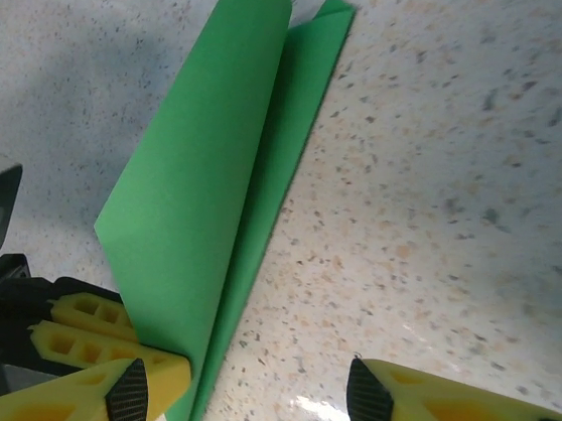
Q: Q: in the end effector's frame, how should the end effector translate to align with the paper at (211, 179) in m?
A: left: 0.012, up: 0.029
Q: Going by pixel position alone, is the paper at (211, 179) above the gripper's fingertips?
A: yes
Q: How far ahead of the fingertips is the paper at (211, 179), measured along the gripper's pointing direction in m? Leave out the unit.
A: 0.059
